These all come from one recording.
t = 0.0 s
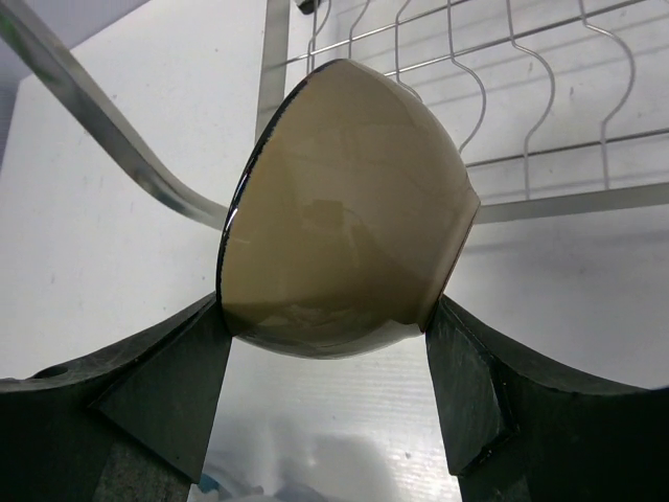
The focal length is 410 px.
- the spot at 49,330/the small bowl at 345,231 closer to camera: the small bowl at 345,231
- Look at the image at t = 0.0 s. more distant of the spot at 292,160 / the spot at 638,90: the spot at 638,90
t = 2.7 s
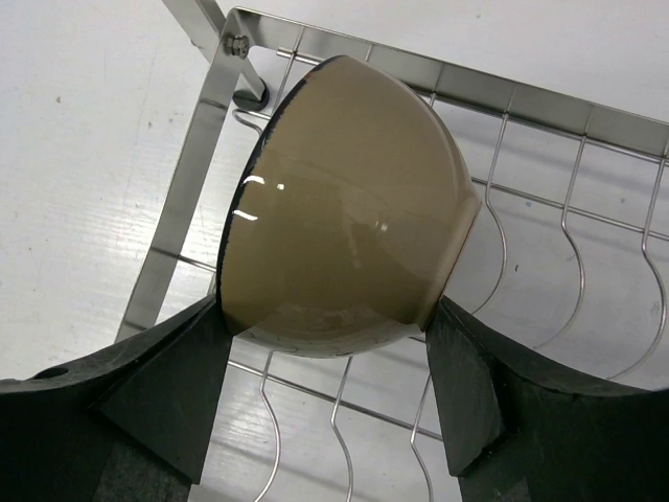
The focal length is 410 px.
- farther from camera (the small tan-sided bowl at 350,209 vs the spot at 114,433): the small tan-sided bowl at 350,209
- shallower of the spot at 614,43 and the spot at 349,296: the spot at 349,296
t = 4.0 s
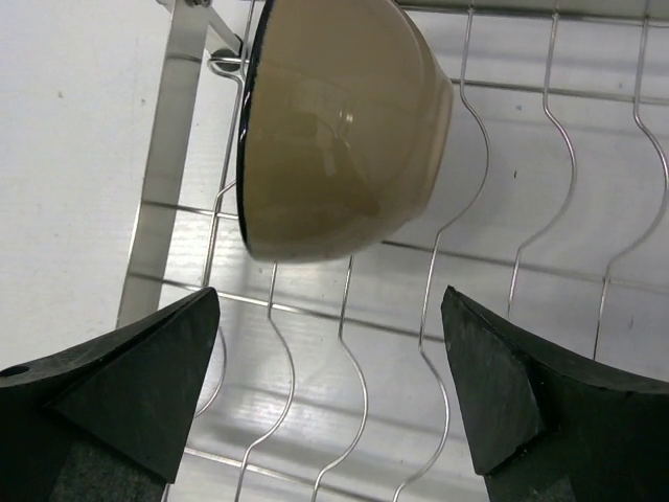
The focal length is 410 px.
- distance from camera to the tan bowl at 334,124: 4.5 in
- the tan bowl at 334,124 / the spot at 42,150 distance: 11.1 in
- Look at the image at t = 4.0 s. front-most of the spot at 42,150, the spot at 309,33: the spot at 309,33
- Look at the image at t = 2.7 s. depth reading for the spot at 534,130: 9.8 in
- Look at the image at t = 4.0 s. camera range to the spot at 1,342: 11.5 in
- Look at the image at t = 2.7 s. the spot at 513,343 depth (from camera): 3.8 in
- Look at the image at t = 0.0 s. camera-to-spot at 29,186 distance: 24.5 in
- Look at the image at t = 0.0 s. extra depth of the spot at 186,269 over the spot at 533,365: 13.2 in
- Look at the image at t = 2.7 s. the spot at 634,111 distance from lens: 9.7 in
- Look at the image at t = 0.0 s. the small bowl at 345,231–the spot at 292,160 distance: 0.9 in
